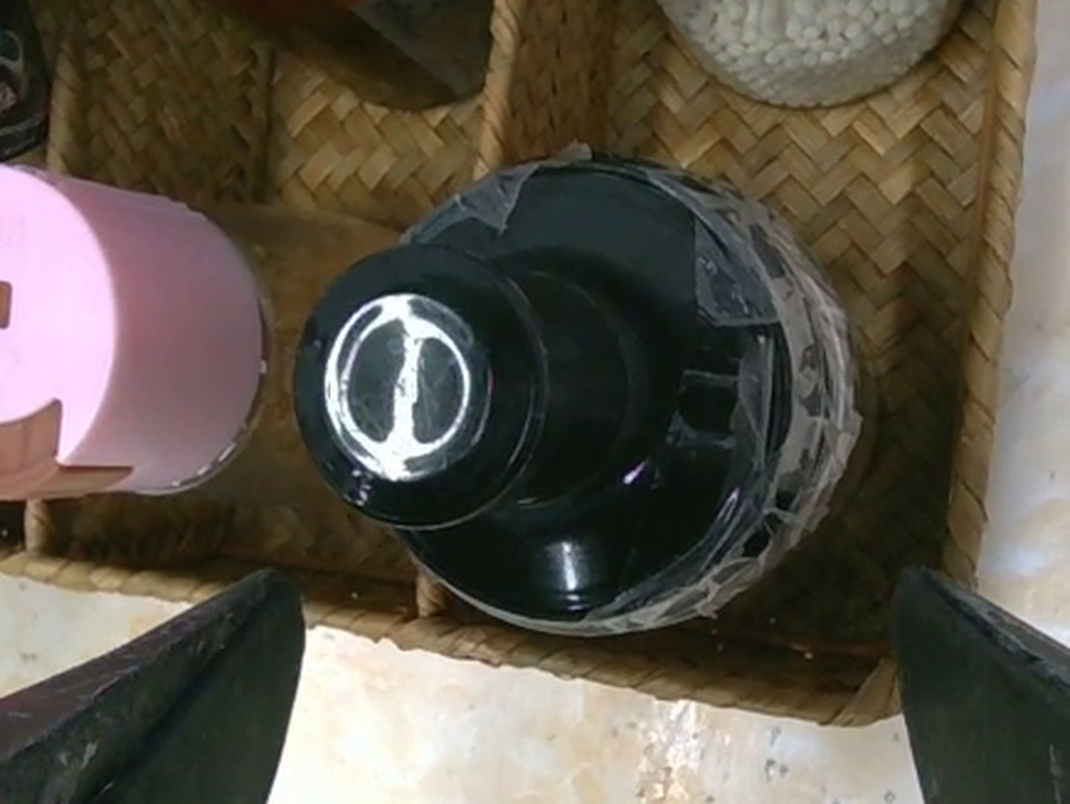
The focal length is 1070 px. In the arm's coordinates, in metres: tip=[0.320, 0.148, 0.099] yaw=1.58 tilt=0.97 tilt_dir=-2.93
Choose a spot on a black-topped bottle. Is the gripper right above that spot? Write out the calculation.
Black-topped bottle: at (565, 405)
Where the gripper would land: (596, 593)
Offset right in the image ≈ 0.013 m, after correcting for the viewing angle (in raw pixels, the point is left of the landing spot)
Offset up in the image ≈ 0.020 m
Image right, in the arm's axes = (cos(yaw), sin(yaw)) = (cos(1.58), sin(1.58)) = (-0.009, 1.000)
Image up, in the arm's axes = (-sin(yaw), cos(yaw)) = (-1.000, -0.009)
Move = offset right · image right + offset up · image up = 0.013 · (-0.009, 1.000) + 0.020 · (-1.000, -0.009) = (-0.020, 0.013) m
Target = tip + move = (0.320, 0.148) + (-0.020, 0.013) = (0.300, 0.161) m
Distance to move = √((-0.020)² + 0.013²) = 0.024 m
Lined up (within 0.02 m)? 0.024 ≥ 0.02, so no
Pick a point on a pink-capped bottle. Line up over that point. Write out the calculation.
Pink-capped bottle: at (60, 336)
Where the gripper would land: (596, 593)
Offset right in the image ≈ -0.068 m
Offset up in the image ≈ 0.034 m
Image right, in the arm's axes = (cos(yaw), sin(yaw)) = (cos(1.58), sin(1.58)) = (-0.009, 1.000)
Image up, in the arm's axes = (-sin(yaw), cos(yaw)) = (-1.000, -0.009)
Move = offset right · image right + offset up · image up = -0.068 · (-0.009, 1.000) + 0.034 · (-1.000, -0.009) = (-0.033, -0.068) m
Target = tip + move = (0.320, 0.148) + (-0.033, -0.068) = (0.287, 0.080) m
Distance to move = √((-0.033)² + (-0.068)²) = 0.076 m
Lined up to begin with (within 0.02 m)? 0.076 ≥ 0.02, so no
